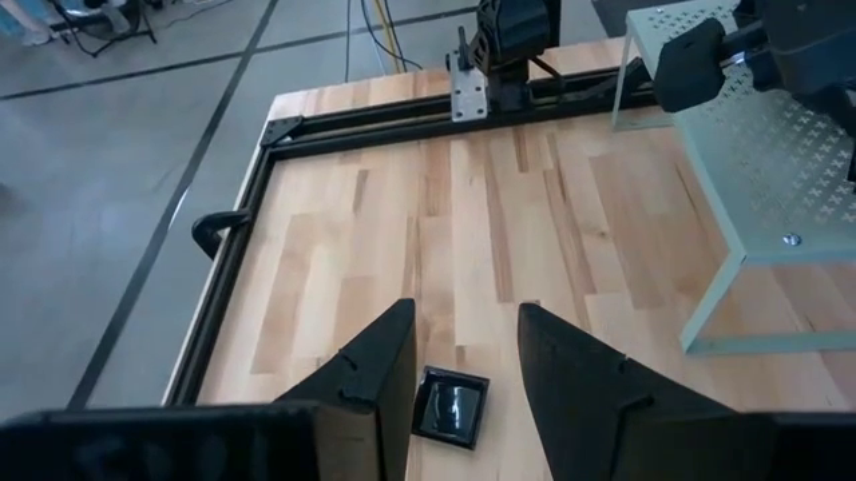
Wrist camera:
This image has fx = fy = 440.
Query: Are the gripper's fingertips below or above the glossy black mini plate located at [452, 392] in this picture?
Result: The gripper's fingertips appear above the glossy black mini plate located at [452, 392] in the picture.
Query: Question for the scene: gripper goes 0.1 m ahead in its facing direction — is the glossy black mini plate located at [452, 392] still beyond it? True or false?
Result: True
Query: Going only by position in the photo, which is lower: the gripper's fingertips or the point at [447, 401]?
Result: In the photo, the point at [447, 401] appears lower than the gripper's fingertips.
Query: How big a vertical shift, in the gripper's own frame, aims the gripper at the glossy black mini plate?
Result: Go 0.205 m down.
